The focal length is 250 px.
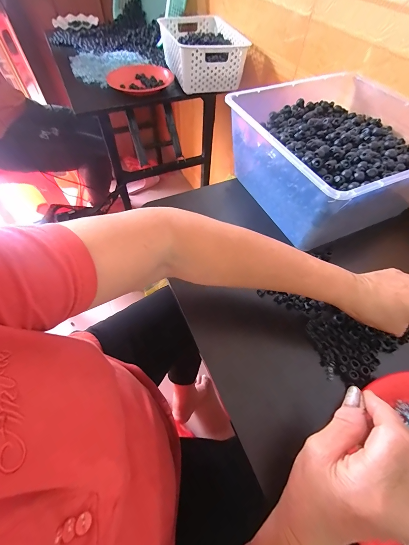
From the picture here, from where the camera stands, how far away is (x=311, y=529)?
0.626 ft

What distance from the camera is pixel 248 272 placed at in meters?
0.295

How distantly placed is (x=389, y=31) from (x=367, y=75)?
6.4 cm

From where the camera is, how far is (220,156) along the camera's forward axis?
44.22 inches

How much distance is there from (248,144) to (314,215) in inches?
7.66

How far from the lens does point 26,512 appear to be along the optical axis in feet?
0.494

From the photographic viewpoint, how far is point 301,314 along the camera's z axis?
0.374 metres

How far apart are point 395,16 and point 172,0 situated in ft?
2.823

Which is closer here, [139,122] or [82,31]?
[82,31]

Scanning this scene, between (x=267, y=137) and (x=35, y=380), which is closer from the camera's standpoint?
(x=35, y=380)

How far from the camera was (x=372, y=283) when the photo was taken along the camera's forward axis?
29.6cm

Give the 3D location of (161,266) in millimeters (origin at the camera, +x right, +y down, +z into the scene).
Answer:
(-49, -7, 286)

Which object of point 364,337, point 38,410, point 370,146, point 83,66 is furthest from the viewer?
point 83,66

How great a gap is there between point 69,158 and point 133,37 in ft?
1.807

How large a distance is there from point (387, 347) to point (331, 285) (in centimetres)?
15.2

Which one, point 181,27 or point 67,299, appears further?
point 181,27

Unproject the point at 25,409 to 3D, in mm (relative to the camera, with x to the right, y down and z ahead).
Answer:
(-120, 92, 168)

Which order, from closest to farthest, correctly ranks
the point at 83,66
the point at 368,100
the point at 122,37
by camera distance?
1. the point at 368,100
2. the point at 83,66
3. the point at 122,37

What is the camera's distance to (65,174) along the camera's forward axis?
109.8cm

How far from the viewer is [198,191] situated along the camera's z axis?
1.737 ft

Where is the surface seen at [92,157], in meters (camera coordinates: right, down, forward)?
(-0.496, -0.511, 1.115)

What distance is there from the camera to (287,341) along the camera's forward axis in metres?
0.393

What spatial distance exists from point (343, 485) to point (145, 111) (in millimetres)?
1561
